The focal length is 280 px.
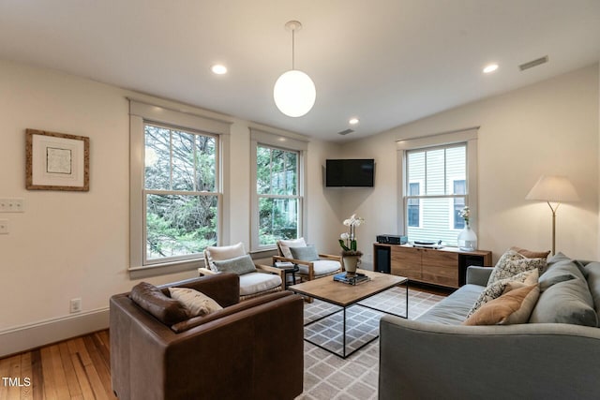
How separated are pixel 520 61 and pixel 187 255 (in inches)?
177

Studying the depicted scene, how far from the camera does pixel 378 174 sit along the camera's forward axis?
5121mm

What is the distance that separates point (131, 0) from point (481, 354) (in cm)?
290

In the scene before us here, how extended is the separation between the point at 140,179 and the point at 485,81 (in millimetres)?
4283

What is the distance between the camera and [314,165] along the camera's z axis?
5207 mm

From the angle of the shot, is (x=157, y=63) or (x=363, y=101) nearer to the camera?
(x=157, y=63)

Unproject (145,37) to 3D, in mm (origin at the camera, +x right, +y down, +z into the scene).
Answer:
(-1258, -1330, 2279)

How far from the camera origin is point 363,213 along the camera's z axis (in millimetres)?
5328

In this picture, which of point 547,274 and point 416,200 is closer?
point 547,274

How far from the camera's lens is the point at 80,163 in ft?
9.05

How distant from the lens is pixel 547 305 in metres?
1.29

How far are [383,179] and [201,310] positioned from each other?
416 cm

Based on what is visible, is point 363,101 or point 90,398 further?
point 363,101

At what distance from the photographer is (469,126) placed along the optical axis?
413 cm

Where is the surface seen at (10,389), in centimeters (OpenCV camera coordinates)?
(-203, 133, 197)

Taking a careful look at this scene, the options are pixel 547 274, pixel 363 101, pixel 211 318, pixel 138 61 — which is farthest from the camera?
pixel 363 101

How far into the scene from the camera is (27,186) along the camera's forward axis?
2488 millimetres

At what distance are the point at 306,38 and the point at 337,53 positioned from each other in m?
0.40

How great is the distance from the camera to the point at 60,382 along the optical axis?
2043mm

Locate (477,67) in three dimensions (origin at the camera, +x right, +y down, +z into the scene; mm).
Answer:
(1990, -1481, 3131)

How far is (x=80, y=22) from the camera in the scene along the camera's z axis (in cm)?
207

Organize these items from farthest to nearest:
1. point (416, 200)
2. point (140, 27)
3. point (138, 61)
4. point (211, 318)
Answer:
point (416, 200) > point (138, 61) > point (140, 27) > point (211, 318)

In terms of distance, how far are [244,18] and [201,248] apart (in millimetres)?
2740
